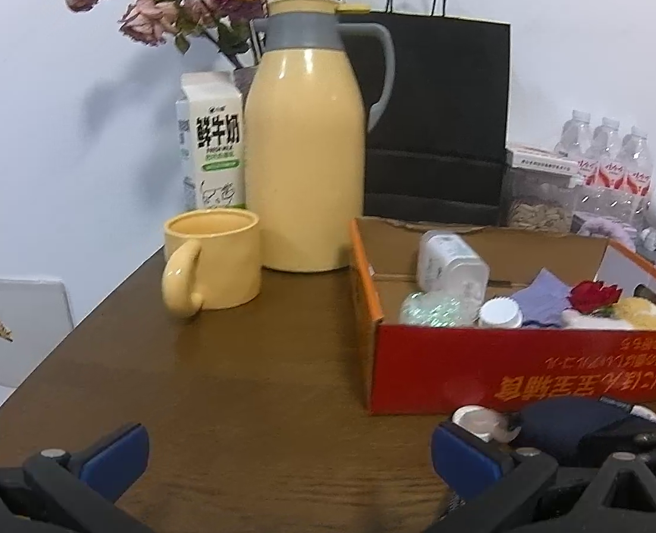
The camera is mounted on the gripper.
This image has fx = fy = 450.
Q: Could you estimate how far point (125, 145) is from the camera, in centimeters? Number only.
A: 72.3
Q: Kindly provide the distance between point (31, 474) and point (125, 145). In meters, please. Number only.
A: 0.767
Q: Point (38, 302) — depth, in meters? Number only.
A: 0.850
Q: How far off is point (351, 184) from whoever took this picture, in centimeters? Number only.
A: 49.4
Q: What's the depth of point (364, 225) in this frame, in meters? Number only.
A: 0.461
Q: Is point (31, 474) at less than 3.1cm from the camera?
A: No
